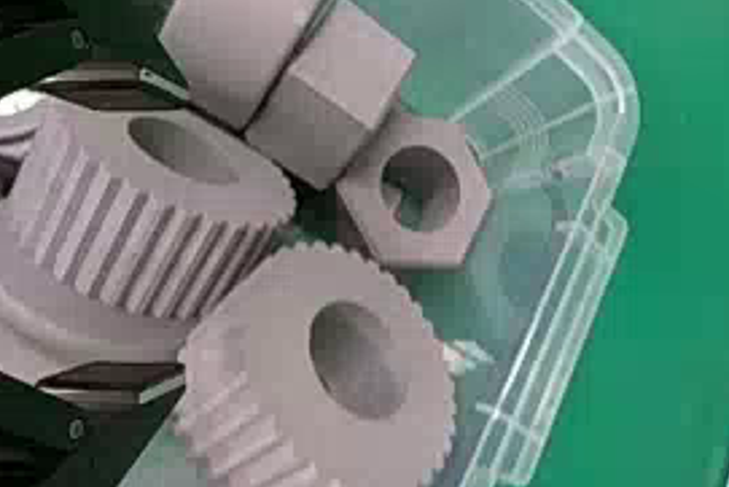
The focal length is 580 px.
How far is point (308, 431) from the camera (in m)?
0.195
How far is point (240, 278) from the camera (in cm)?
24.8
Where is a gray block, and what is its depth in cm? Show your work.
Location: (316, 125)
Opposite edges: (285, 166), (383, 28)
Size in the image = √((383 - 285)² + (166 - 28)²) = 169 px
Actual size ≈ 8.4 cm
Depth = focal length × actual size / size in the image = 580 × 8.4 / 169 = 28.8 cm
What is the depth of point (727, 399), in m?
0.491
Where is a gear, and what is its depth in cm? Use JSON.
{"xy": [316, 423], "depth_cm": 19.8}
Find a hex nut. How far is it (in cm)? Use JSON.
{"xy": [418, 160], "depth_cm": 35.2}
